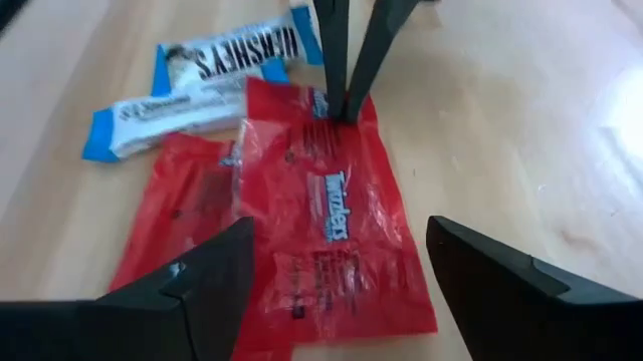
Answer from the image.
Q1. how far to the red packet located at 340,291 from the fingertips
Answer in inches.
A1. 0.7 inches.

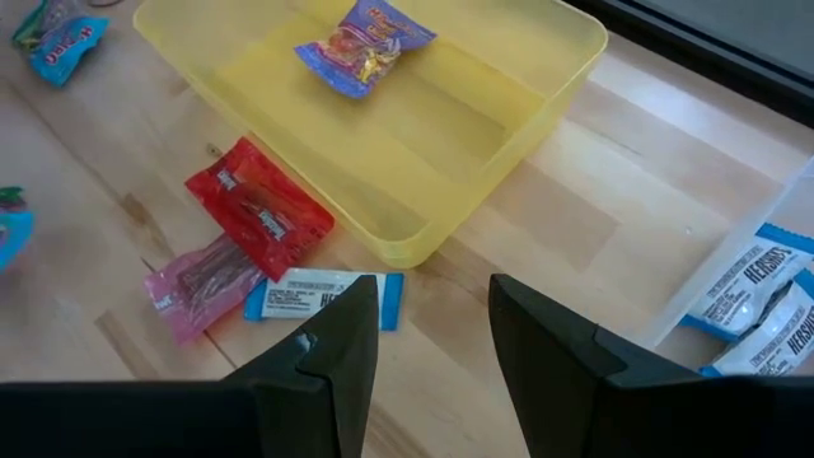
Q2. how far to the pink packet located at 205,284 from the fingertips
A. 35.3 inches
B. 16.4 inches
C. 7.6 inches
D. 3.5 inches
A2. C. 7.6 inches

